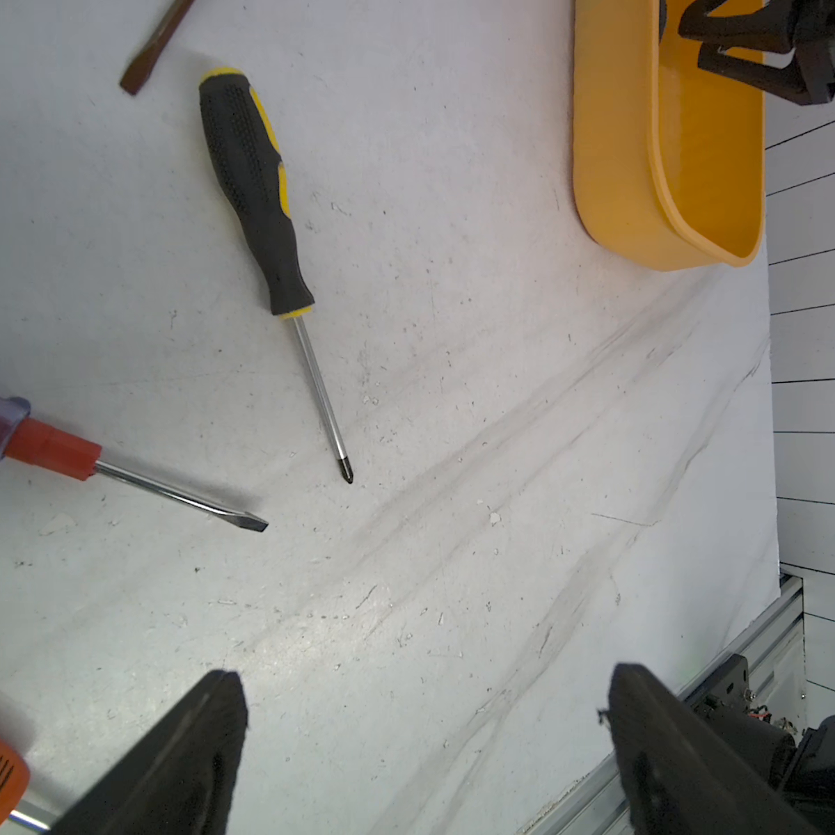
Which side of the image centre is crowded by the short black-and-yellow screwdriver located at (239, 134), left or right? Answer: left
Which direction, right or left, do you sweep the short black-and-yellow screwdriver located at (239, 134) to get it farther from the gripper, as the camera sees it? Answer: left
